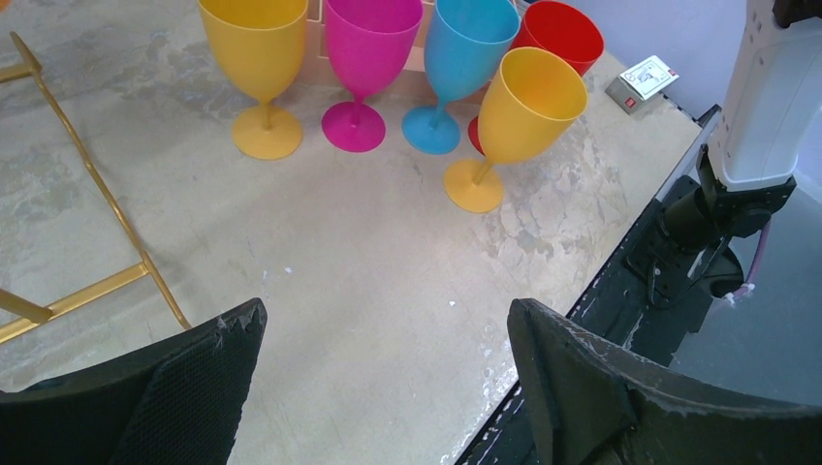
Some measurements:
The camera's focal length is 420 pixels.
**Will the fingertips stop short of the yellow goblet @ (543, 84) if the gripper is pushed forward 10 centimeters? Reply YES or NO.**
YES.

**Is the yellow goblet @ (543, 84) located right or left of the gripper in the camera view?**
right

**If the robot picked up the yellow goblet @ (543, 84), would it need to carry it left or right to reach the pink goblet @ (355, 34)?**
left

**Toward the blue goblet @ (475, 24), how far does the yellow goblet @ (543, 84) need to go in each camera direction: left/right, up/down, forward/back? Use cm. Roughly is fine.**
left: 6 / up: 7 / forward: 3

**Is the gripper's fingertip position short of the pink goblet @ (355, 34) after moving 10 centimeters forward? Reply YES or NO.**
YES.

